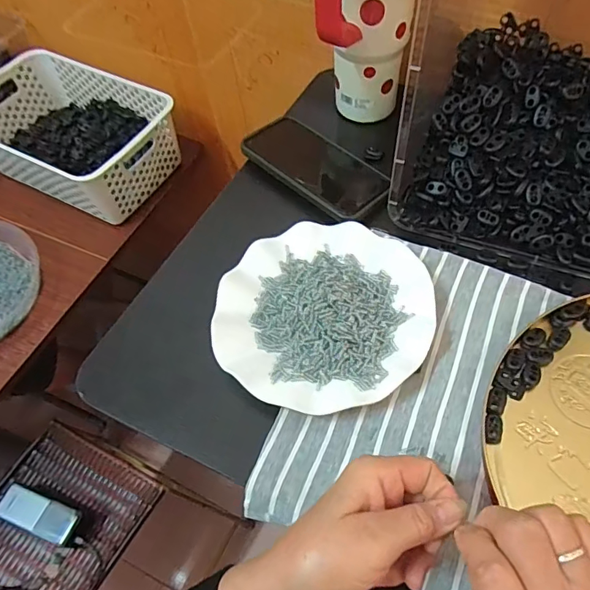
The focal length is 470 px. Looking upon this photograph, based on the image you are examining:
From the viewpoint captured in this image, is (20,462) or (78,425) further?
(78,425)

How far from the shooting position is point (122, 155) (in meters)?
0.732

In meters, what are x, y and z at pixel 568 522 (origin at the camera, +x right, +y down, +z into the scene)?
(0.140, 0.116, 0.218)

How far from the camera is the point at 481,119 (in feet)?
1.437

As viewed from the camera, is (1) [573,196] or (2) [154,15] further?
(2) [154,15]

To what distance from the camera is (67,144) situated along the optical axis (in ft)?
2.663

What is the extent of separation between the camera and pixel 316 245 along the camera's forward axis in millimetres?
445

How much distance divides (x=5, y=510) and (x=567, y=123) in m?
0.905

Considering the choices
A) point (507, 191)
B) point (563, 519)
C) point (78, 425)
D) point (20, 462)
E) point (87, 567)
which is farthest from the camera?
point (78, 425)

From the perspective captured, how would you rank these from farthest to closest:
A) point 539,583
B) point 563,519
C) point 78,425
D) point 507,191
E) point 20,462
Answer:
point 78,425 → point 20,462 → point 507,191 → point 563,519 → point 539,583

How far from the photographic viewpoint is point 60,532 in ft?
2.322

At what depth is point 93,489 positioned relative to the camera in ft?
2.547

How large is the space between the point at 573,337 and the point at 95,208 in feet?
2.279

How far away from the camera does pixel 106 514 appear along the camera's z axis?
75.5 centimetres

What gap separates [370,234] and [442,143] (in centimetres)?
11.1

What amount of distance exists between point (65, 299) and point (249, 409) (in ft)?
1.418

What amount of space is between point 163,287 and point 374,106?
0.306 meters

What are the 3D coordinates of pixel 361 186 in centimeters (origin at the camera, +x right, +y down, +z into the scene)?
(9.0, -13.9, 61.7)

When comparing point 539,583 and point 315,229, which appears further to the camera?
point 315,229

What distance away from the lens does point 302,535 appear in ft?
0.798

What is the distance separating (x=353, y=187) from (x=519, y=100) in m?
0.233

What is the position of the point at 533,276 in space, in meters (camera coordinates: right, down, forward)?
(0.220, -0.017, 0.414)

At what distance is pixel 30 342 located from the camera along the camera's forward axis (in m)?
0.696
